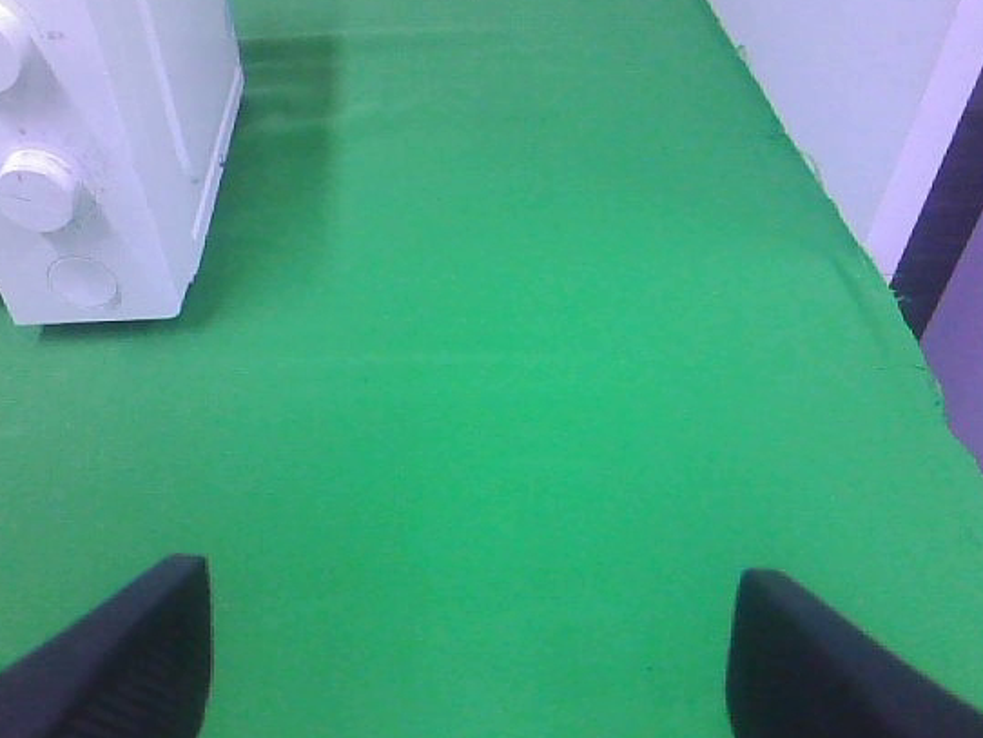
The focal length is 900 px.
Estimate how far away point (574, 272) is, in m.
0.568
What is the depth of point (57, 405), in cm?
49.2
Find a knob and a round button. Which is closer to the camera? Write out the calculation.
Knob: at (38, 187), depth ≈ 43.9 cm
Round button: at (84, 281), depth ≈ 49.8 cm
Comparison: 43.9 < 49.8
Closer to the camera: knob
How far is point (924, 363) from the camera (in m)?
0.508
